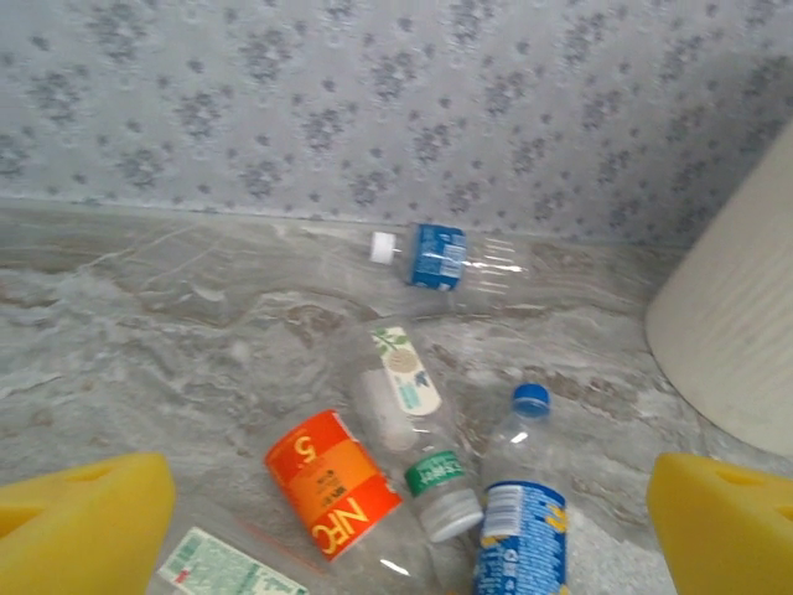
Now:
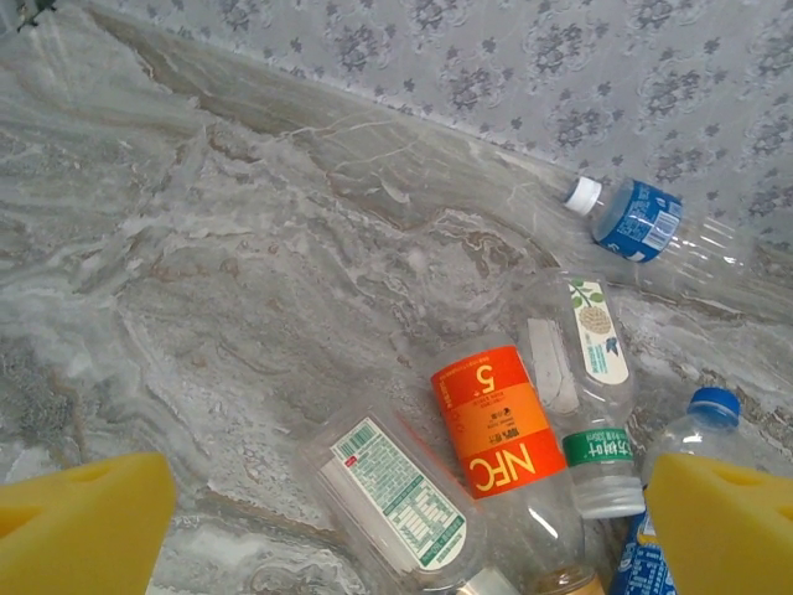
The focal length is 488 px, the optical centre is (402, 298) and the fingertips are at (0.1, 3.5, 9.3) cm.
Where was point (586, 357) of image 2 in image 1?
[399, 397]
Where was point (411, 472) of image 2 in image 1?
[246, 564]
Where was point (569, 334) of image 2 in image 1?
[386, 379]
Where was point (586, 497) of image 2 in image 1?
[432, 521]
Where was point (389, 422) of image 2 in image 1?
[221, 521]
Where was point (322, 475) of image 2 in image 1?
out of view
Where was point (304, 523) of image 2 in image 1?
out of view
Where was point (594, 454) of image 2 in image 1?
[426, 481]
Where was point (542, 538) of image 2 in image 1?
[391, 578]
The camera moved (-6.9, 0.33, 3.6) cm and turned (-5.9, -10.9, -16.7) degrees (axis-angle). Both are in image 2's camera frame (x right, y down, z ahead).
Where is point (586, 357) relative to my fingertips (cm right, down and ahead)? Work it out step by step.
Match in image 1: (399, 397)
Lens distortion: small
With the camera's turn undone = (399, 397) rotated by (5.9, 10.9, 16.7) degrees = (470, 355)
Disparity in x = 470 - 586 = -116 px
Pixels from centre = 470 - 402 = 68 px
Depth = (focal length * move right - pixels from centre * move ahead) / disparity = (488 * (-6.9) - 68 * 3.6) / (-116) = (-3367.2 - 244.8) / (-116) = -3612 / (-116) = 31.1 cm
Right of the camera = (x - centre x) * depth / focal length = (586 - 402) * 31.1 / 488 = 11.7 cm
Down from the camera = (y - centre y) * depth / focal length = (357 - 298) * 31.1 / 488 = 3.8 cm
From the fingertips = (right, down, depth) - fingertips = (11.7, 3.8, 31.1) - (0.1, 3.5, 9.3) = (11.6, 0.3, 21.8) cm
Is that point where the fingertips would close? no
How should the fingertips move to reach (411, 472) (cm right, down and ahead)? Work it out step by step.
Match in image 1: (246, 564)
Lens distortion: small
With the camera's turn undone = (246, 564) rotated by (5.9, 10.9, 16.7) degrees = (291, 454)
Disparity in x = 291 - 411 = -120 px
Pixels from centre = 291 - 402 = -111 px
Depth = (focal length * move right - pixels from centre * move ahead) / disparity = (488 * (-6.9) - (-111) * 3.6) / (-120) = (-3367.2 - (-399.6)) / (-120) = -2967.6 / (-120) = 24.7 cm
Right of the camera = (x - centre x) * depth / focal length = (411 - 402) * 24.7 / 488 = 0.5 cm
Down from the camera = (y - centre y) * depth / focal length = (472 - 298) * 24.7 / 488 = 8.8 cm
From the fingertips = (right, down, depth) - fingertips = (0.5, 8.8, 24.7) - (0.1, 3.5, 9.3) = (0.4, 5.3, 15.4) cm
Is that point where the fingertips would close? no
